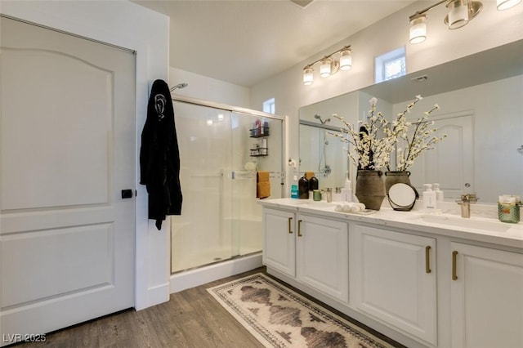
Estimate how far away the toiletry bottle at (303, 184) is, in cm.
266.8
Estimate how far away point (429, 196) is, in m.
1.69
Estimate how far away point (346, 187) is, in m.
2.18
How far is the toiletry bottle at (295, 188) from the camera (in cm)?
276.0
